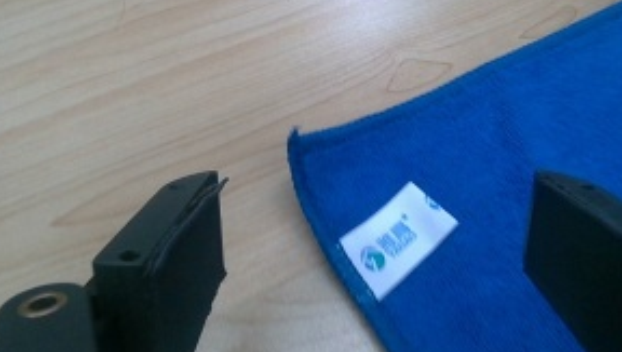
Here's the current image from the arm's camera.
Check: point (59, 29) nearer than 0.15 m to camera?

Nope.

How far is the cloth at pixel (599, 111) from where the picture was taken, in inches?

It's roughly 6.9 in from the lens.

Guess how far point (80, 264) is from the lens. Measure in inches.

It's 5.7 in away.

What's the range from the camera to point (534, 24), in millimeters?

About 204 mm from the camera.

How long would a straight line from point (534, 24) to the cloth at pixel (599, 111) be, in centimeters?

That's roughly 5.3 cm.

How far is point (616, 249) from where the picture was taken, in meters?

I'd estimate 0.073 m.

